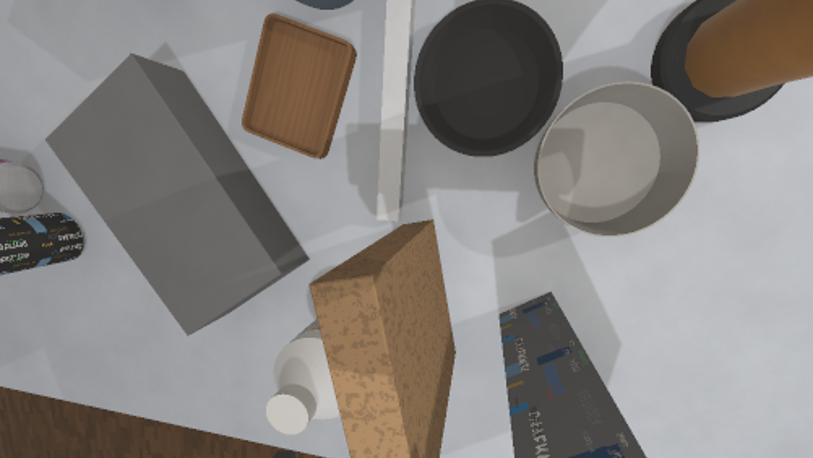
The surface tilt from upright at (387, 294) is 0 deg.
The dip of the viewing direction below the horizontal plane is 77 deg.
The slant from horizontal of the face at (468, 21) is 54 deg.
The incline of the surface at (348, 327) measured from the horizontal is 0 deg.
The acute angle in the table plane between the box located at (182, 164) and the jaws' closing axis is 58 deg.
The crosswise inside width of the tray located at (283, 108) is 7.7 cm.
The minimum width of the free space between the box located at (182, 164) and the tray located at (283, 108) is 2.4 cm.
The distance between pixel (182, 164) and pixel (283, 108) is 10.1 cm.
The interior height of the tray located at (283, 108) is 1.1 cm.
